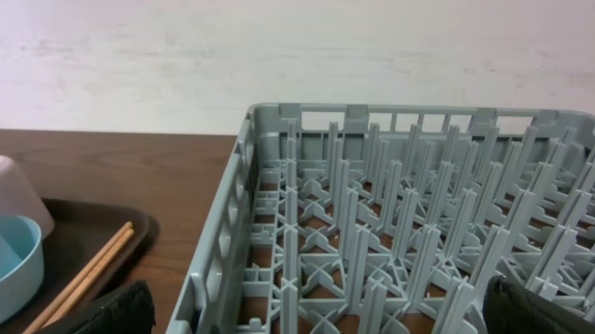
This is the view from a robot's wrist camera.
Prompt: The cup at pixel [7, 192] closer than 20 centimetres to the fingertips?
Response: No.

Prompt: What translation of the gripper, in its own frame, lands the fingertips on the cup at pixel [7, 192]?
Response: Left 28.4 centimetres, down 6.4 centimetres, forward 20.6 centimetres.

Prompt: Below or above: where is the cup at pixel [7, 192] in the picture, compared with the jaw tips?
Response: Above.

